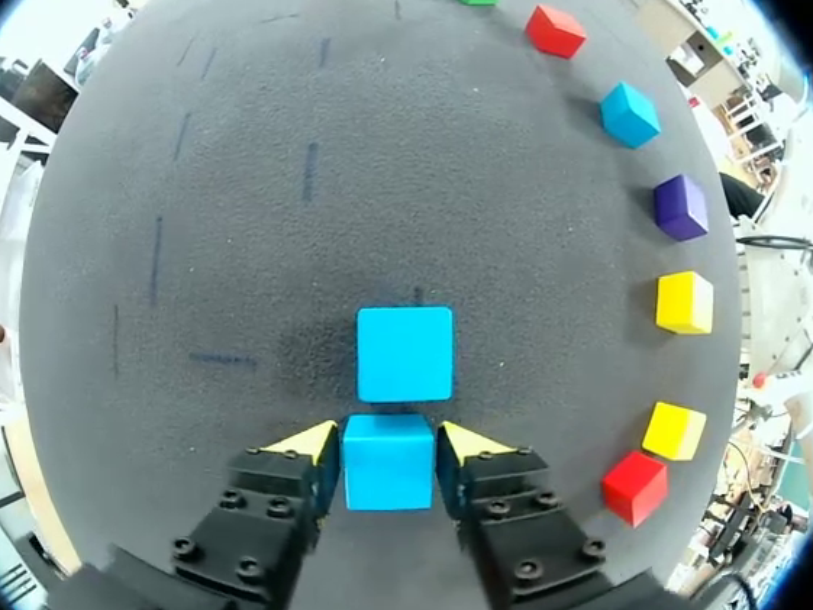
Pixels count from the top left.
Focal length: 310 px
What's the actual width across the resting blue cube @ column 406, row 354? [cm]
=> Looks like 3 cm.
Estimate depth: the held blue cube @ column 387, row 464. [cm]
=> Roughly 9 cm.
How distant is the held blue cube @ column 387, row 464 from the resting blue cube @ column 406, row 354? [cm]
=> 4 cm or so.
